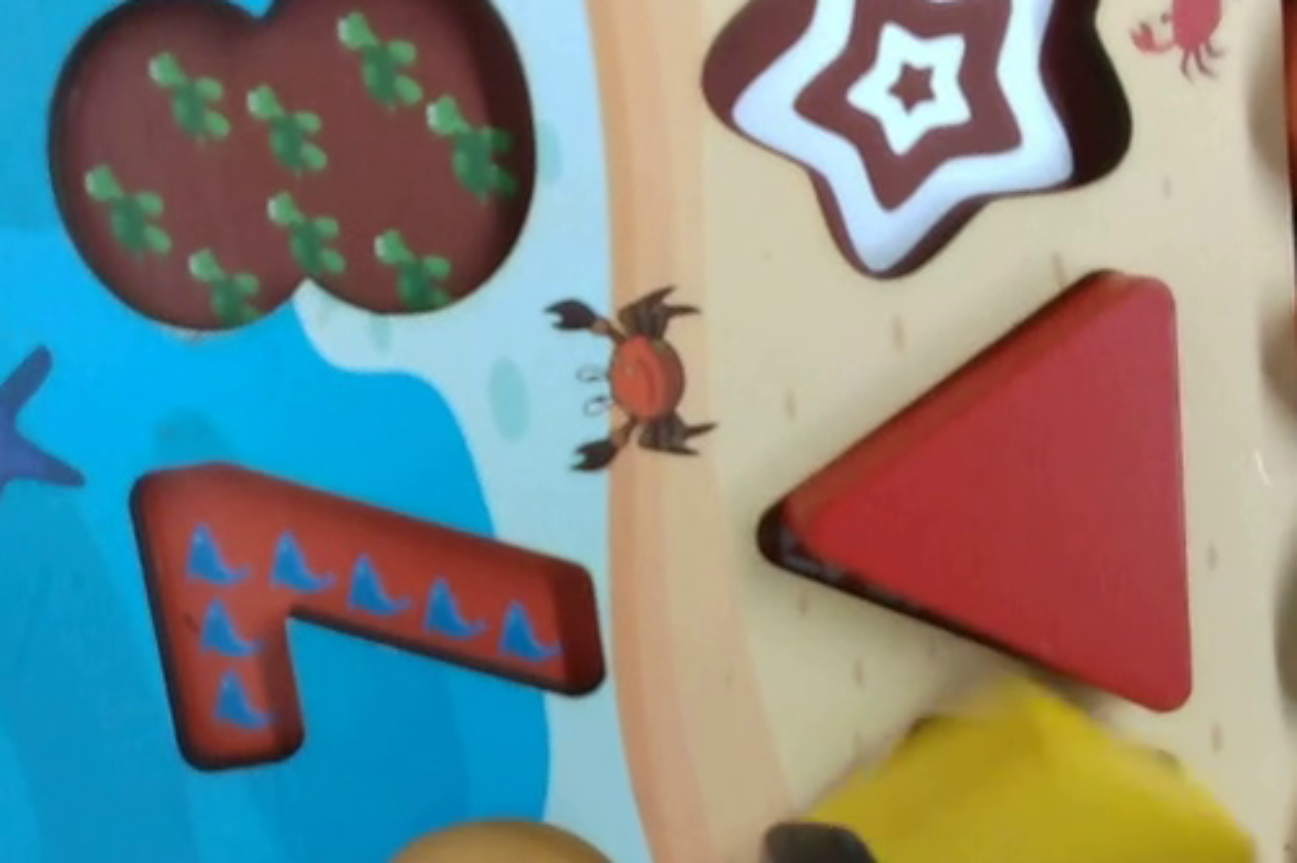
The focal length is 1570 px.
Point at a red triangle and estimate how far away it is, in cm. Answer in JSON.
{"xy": [1037, 494], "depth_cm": 12.1}
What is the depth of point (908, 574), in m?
0.12
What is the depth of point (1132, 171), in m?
0.12
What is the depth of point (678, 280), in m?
0.12
